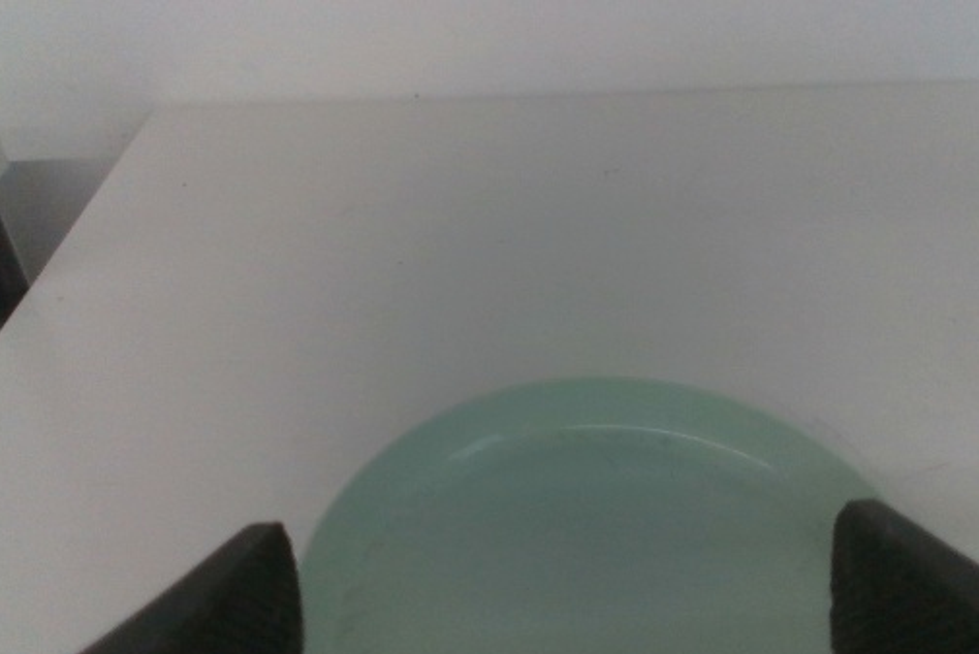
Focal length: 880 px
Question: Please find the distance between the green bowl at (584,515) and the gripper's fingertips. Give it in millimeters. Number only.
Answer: 178

